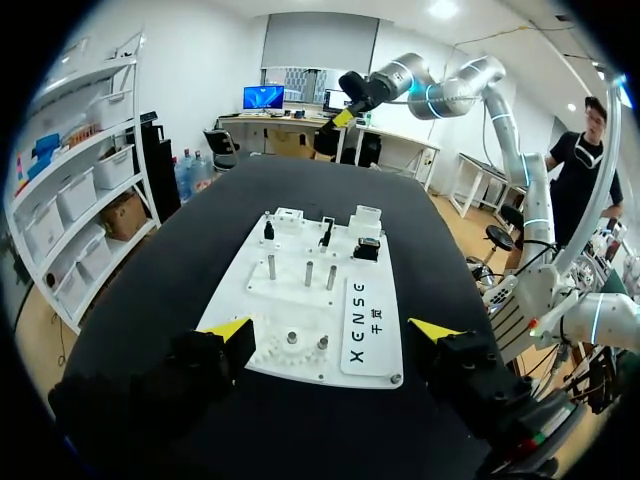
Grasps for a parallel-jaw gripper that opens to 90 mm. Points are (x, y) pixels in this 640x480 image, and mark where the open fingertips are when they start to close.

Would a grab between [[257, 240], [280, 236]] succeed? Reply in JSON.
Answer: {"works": true}

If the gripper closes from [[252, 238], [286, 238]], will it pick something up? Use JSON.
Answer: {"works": true}

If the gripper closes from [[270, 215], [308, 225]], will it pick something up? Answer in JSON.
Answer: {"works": true}

